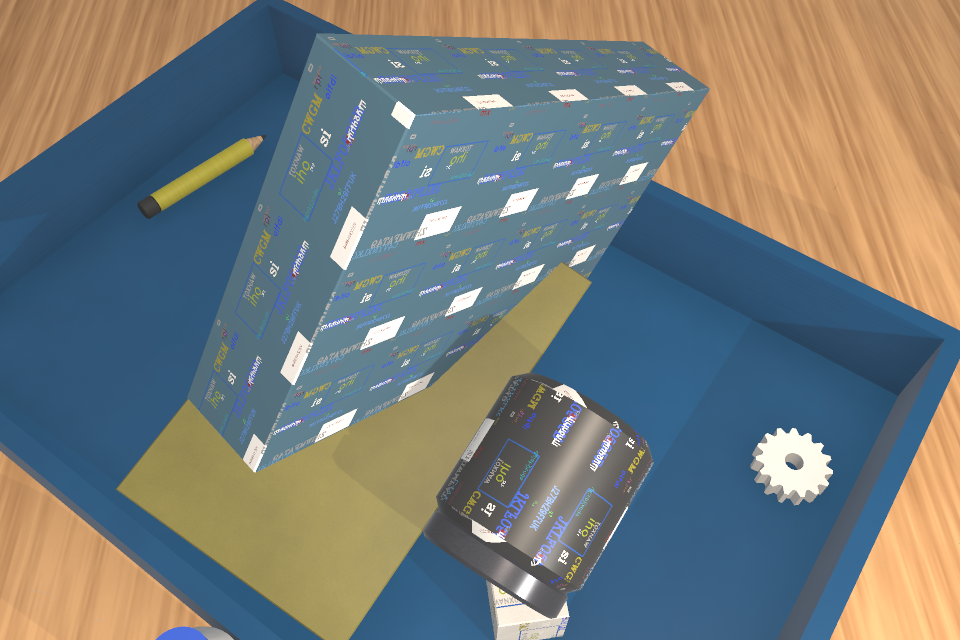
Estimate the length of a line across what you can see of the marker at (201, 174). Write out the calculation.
Real size ≈ 12.1 cm
Edges: (141, 212), (265, 135)
Apparent size = sqrt((265 - 141)^2 + (212 - 135)^2) = 146 px
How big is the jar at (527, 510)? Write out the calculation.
Real size ≈ 9.9 cm
Edges: (485, 578), (595, 403)
Apparent size = sqrt((595 - 485)^2 + (578 - 403)^2) = 207 px
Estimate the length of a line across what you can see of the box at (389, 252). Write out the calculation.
Real size ≈ 23.9 cm
Edges: (250, 467), (528, 39)
Apparent size = sqrt((528 - 250)^2 + (467 - 39)^2) = 510 px
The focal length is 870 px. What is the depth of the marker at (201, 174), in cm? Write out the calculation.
Distance = focal length * real size / apparent size = 870 * 12.1 / 146 = 72.1 cm
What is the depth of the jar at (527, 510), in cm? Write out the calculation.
Distance = focal length * real size / apparent size = 870 * 9.9 / 207 = 41.6 cm
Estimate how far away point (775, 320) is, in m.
0.623
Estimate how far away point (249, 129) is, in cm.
74.5
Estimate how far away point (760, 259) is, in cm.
59.0
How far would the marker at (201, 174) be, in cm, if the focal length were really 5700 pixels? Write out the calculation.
Distance = focal length * real size / apparent size = 5700 * 12.1 / 146 = 472.4 cm
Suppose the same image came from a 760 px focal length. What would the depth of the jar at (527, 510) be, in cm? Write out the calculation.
Distance = focal length * real size / apparent size = 760 * 9.9 / 207 = 36.3 cm
